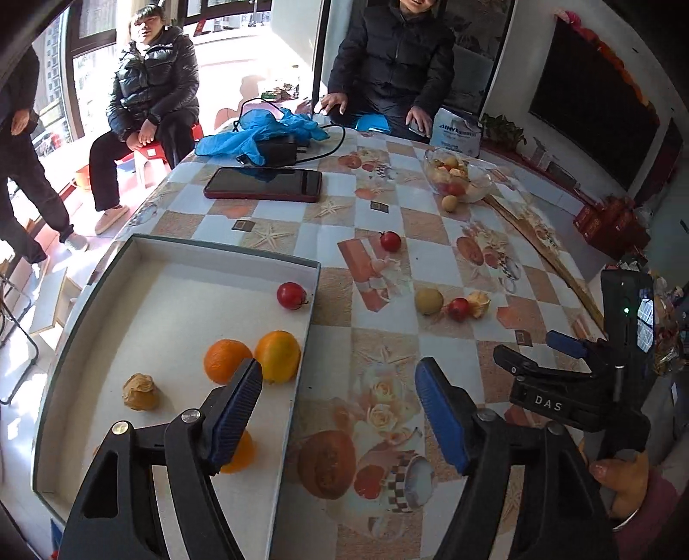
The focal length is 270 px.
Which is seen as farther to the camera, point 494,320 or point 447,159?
point 447,159

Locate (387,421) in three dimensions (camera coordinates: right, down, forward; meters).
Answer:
(0.038, 0.096, 0.182)

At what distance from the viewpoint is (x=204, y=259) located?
9.01 inches

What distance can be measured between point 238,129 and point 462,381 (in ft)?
1.638

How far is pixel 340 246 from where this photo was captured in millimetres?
282

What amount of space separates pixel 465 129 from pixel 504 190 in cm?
122.3

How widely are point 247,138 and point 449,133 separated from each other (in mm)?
1495

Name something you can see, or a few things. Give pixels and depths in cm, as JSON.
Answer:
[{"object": "phone", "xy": [264, 184], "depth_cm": 32.6}, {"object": "red fruit", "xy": [293, 295], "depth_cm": 21.6}, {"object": "tan wrinkled fruit", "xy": [141, 391], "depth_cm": 13.9}, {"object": "white tray", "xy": [224, 250], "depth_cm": 22.0}]

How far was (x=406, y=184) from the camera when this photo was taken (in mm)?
388

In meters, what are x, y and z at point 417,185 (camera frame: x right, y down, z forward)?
(0.130, -0.177, 0.393)

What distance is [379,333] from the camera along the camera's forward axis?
0.742ft

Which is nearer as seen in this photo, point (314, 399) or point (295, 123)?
point (314, 399)

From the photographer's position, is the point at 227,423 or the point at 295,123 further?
the point at 295,123

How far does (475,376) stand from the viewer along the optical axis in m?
0.212

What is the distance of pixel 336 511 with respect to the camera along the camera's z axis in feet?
0.450

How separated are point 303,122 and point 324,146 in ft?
0.206

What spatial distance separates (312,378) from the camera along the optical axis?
0.196m

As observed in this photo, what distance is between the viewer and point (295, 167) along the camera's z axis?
37.6 cm
